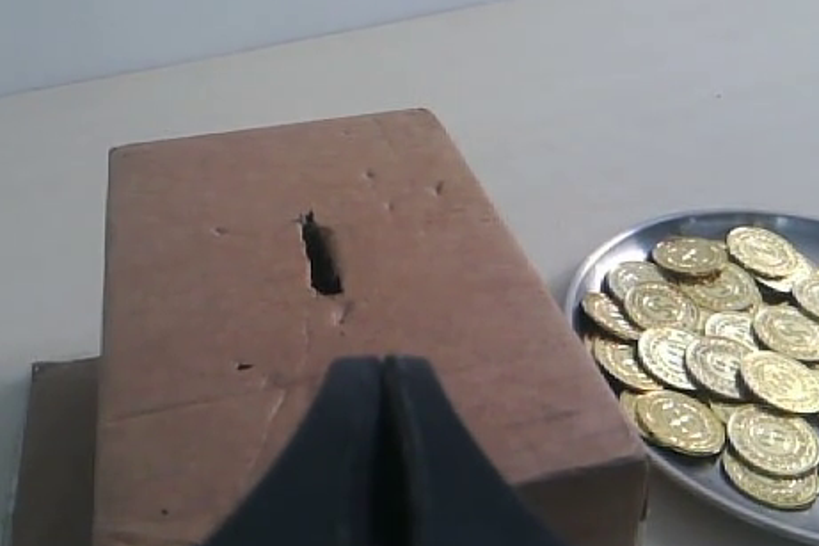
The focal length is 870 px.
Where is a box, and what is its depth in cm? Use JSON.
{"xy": [436, 264], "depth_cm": 27.8}
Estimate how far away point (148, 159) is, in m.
0.336
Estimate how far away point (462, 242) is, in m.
0.288
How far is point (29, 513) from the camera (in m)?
0.326
